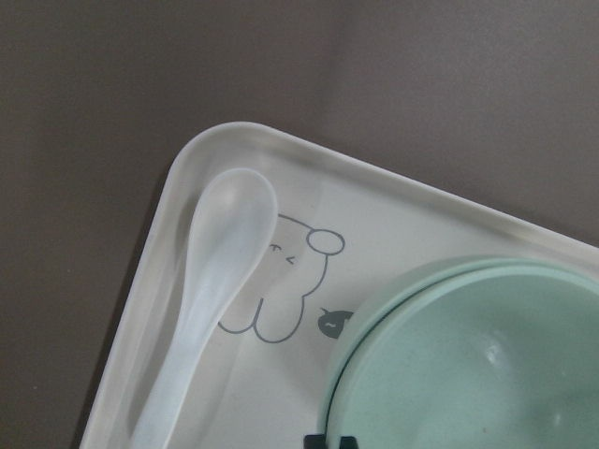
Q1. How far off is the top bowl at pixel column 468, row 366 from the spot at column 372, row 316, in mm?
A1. Approx. 53 millimeters.

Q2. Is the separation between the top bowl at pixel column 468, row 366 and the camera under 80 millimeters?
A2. No.

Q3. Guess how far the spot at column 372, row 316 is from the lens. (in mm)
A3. Approx. 168 millimeters.

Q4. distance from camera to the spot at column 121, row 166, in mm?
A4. Approx. 204 millimeters.

